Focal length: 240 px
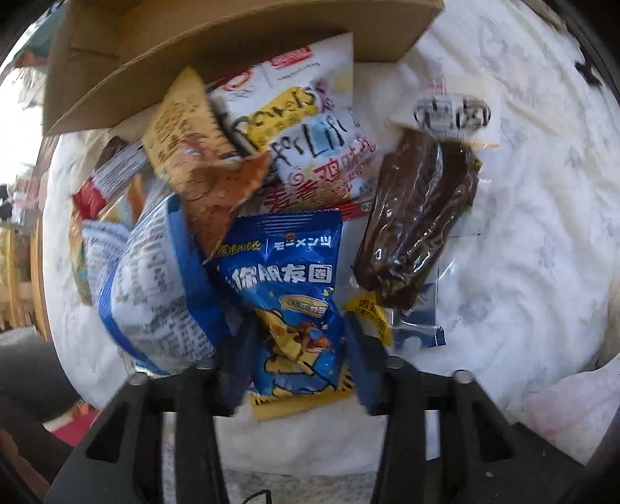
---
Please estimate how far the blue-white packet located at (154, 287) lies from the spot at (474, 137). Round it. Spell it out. Sixteen centimetres
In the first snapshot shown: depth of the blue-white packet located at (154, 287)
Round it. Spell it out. Eight centimetres
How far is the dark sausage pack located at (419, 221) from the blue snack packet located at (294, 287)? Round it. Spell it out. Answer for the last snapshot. Six centimetres
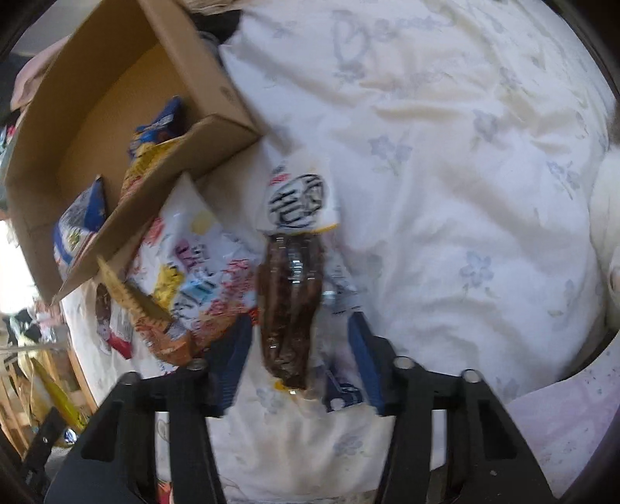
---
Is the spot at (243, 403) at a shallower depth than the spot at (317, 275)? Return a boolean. False
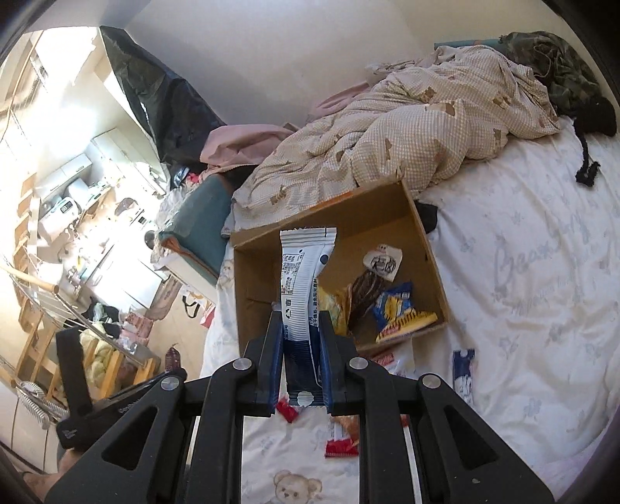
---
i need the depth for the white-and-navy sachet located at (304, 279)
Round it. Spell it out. Eleven centimetres
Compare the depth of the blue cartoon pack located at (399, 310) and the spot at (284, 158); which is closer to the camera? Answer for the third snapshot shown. The blue cartoon pack located at (399, 310)
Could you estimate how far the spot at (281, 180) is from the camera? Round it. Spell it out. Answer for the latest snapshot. Seventy-five centimetres
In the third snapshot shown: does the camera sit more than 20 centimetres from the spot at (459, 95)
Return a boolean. True
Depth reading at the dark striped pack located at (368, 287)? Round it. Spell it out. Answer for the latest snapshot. Thirty-three centimetres
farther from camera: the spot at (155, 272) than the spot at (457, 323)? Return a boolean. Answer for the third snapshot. True
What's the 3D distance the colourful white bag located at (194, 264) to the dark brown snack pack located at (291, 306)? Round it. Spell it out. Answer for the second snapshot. Six centimetres
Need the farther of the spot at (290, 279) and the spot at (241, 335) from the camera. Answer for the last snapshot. The spot at (241, 335)
